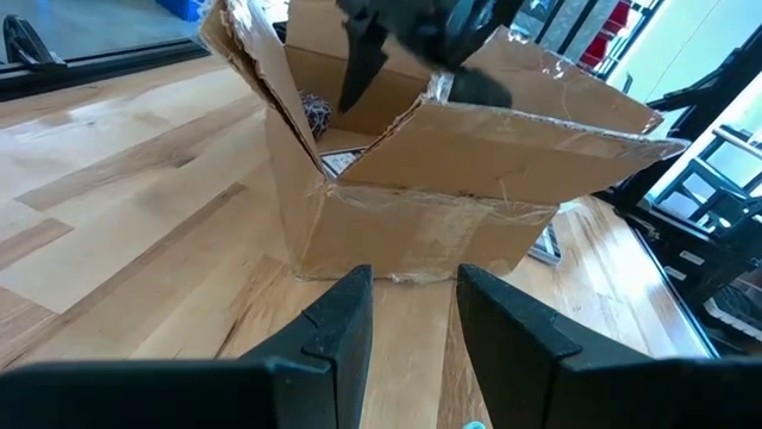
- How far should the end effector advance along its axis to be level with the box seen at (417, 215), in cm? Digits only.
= 15.5
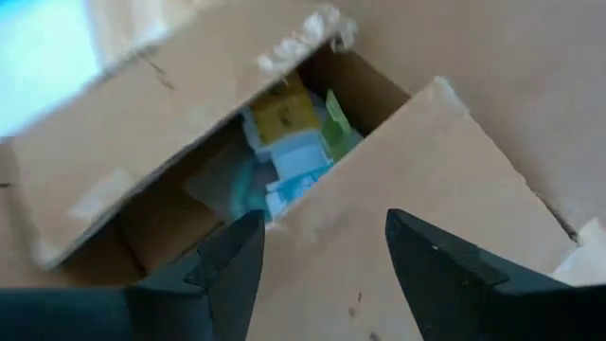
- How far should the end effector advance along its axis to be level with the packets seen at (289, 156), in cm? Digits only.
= 11.3
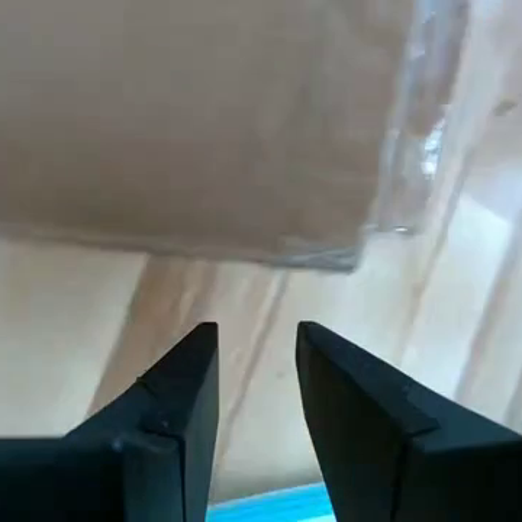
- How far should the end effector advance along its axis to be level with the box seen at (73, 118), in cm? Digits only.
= 7.3
